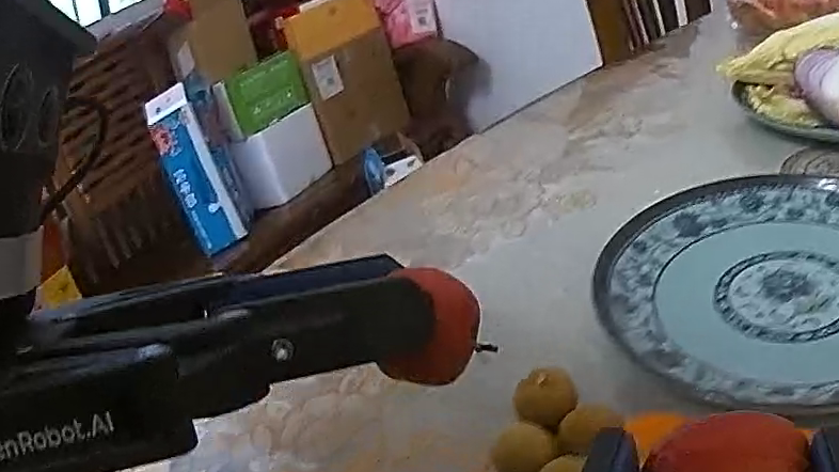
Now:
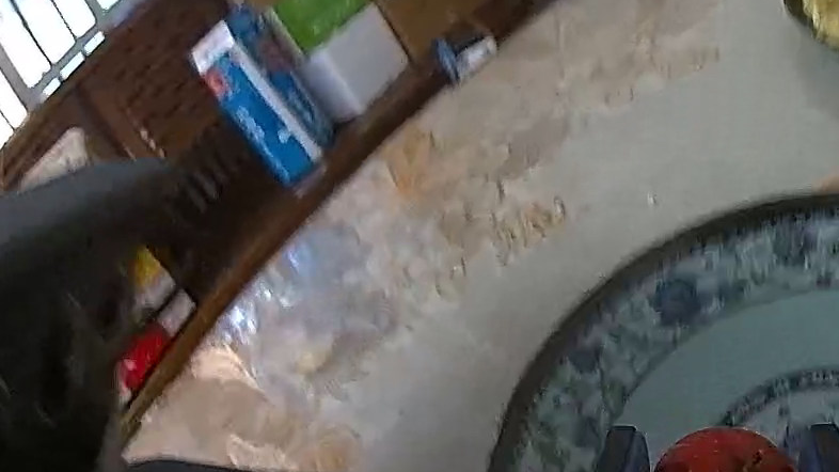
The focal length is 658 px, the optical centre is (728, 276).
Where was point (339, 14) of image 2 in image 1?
[280, 104]
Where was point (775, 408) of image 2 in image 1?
[751, 269]
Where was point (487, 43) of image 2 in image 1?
[412, 157]
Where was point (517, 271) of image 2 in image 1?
[563, 223]
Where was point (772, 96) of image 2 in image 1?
[724, 149]
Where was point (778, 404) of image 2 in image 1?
[753, 267]
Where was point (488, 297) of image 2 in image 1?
[543, 235]
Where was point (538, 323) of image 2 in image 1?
[586, 245]
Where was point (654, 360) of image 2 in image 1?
[675, 251]
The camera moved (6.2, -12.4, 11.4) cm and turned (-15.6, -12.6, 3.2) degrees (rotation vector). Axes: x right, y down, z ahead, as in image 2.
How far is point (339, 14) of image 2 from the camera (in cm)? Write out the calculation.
In image 1: (280, 104)
Lens distortion: too large to triangulate
Depth ≈ 125.8 cm
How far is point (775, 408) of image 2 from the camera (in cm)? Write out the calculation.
In image 1: (751, 269)
Lens distortion: small
Corrected for the turn = (751, 269) rotated by (15.6, 12.6, -3.2) degrees = (899, 75)
Parallax in y = 75 - 408 = -333 px
Pixels from centre = 75 - 276 = -201 px
Depth = (focal length · move down - pixels from centre · move ahead) / parallax = (658 · (-12.4) - (-201) · 11.4) / (-333) = (-8159.2 - (-2291.4)) / (-333) = -5867.8 / (-333) = 17.6 cm
